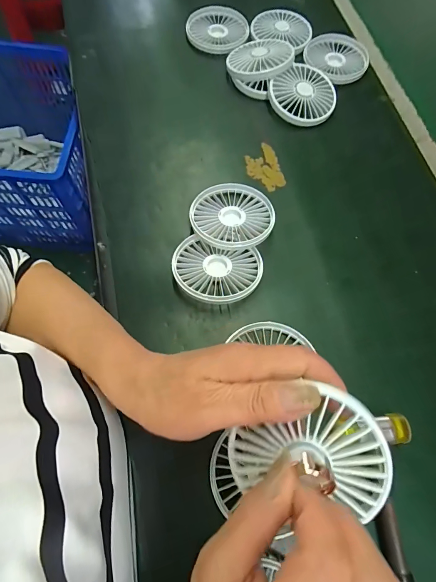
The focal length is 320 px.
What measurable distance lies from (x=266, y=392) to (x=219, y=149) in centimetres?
32.1

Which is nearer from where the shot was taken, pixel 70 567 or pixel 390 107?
pixel 70 567

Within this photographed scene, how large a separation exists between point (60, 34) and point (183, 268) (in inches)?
61.52

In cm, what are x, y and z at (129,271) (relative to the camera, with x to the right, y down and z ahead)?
(-9.2, -2.0, 33.2)

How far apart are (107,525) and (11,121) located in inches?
52.02

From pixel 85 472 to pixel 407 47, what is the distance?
172.9 centimetres

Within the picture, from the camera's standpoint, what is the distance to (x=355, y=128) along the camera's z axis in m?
0.427

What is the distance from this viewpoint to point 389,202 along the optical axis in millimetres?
380

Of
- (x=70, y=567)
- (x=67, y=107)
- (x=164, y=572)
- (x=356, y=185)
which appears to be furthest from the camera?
(x=67, y=107)

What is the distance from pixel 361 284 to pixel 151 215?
240mm

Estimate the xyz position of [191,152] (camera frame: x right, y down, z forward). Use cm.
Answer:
(-3.2, -16.8, 38.9)

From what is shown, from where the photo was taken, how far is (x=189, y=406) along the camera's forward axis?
0.169 m

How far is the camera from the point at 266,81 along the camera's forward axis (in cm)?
41.4

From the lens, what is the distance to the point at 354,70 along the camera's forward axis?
442mm

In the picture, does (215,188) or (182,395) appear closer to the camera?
(182,395)

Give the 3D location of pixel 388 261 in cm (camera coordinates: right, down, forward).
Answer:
(18.6, -3.3, 35.0)

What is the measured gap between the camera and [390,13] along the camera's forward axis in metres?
1.156

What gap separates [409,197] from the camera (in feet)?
1.258

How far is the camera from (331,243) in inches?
13.89

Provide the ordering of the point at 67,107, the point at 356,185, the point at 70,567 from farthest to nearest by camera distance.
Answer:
the point at 67,107, the point at 356,185, the point at 70,567

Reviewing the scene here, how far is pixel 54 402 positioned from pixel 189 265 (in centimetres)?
17.4

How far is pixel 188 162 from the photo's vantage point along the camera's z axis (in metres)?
0.387
